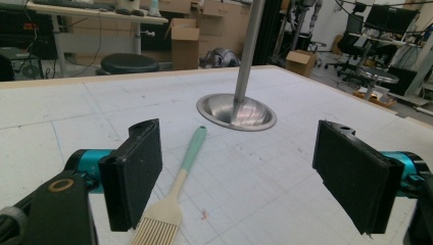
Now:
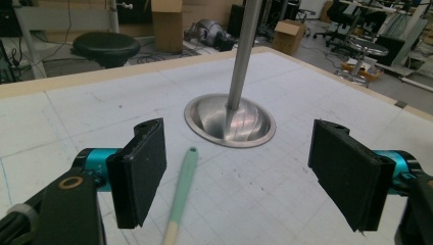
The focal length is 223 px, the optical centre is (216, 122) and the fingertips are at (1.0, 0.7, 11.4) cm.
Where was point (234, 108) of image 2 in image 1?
[240, 101]
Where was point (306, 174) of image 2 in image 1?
[301, 153]
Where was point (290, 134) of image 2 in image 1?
[289, 125]
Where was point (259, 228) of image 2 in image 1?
[255, 182]
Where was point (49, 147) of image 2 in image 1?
[87, 117]
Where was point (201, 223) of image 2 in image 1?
[206, 174]
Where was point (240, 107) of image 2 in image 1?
[246, 102]
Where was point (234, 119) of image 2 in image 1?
[241, 111]
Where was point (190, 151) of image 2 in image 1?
[200, 128]
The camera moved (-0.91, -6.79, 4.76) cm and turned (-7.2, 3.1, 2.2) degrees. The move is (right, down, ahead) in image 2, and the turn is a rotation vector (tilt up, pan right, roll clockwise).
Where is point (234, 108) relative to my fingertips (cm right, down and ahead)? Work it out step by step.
Same point in image 1: (240, 101)
Lens distortion: small
With the camera's turn undone = (240, 101) rotated by (7.2, -3.1, -2.2) degrees = (227, 72)
Disparity in y = 72 - 108 = -36 px
Pixels from centre = 72 - 122 = -50 px
Depth = (focal length * move down - pixels from centre * move ahead) / disparity = (223 * (-6.79) - (-50) * 4.76) / (-36) = (-1514.17 - (-238)) / (-36) = -1276.17 / (-36) = 35.4 cm
Right of the camera = (x - centre x) * depth / focal length = (234 - 216) * 35.4 / 223 = 2.9 cm
Down from the camera = (y - centre y) * depth / focal length = (108 - 122) * 35.4 / 223 = -2.2 cm
From the fingertips = (right, down, depth) - fingertips = (2.9, -2.2, 35.4) - (1.0, 0.7, 11.4) = (1.9, -2.9, 24.0) cm
Between the fingers? no
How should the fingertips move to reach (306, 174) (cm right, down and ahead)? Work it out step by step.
Same point in image 1: (301, 153)
Lens distortion: small
With the camera's turn undone = (301, 153) rotated by (7.2, -3.1, -2.2) degrees = (287, 122)
Disparity in y = 122 - 174 = -52 px
Pixels from centre = 122 - 122 = 0 px
Depth = (focal length * move down - pixels from centre * move ahead) / disparity = (223 * (-6.79) - 0 * 4.76) / (-52) = (-1514.17 - 0) / (-52) = -1514.17 / (-52) = 29.1 cm
Right of the camera = (x - centre x) * depth / focal length = (306 - 216) * 29.1 / 223 = 11.7 cm
Down from the camera = (y - centre y) * depth / focal length = (174 - 122) * 29.1 / 223 = 6.8 cm
From the fingertips = (right, down, depth) - fingertips = (11.7, 6.8, 29.1) - (1.0, 0.7, 11.4) = (10.7, 6.1, 17.7) cm
Between the fingers? no
